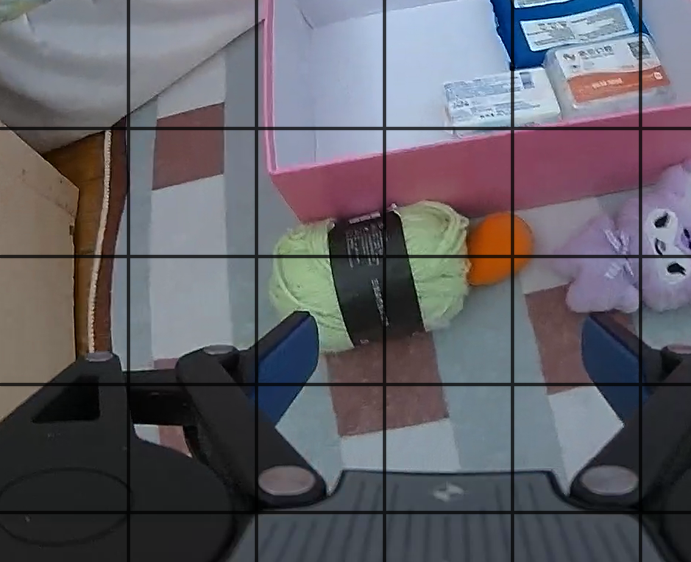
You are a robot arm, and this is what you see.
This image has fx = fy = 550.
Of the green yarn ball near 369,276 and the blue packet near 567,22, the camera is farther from the blue packet.
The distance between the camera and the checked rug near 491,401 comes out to 33.1 centimeters.
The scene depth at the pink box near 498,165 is 29.2 centimeters.
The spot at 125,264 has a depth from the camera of 41.0 centimeters.
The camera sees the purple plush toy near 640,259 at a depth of 30.0 centimeters.
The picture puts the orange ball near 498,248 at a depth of 32.3 centimeters.
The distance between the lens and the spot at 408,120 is 39.4 centimeters.
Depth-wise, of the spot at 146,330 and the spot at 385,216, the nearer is the spot at 385,216.
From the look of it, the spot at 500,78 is 36.3 centimeters from the camera.
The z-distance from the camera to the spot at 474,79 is 36.8 centimeters.
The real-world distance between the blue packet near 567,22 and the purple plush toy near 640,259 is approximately 20.6 centimeters.
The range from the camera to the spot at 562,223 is 35.3 centimeters.
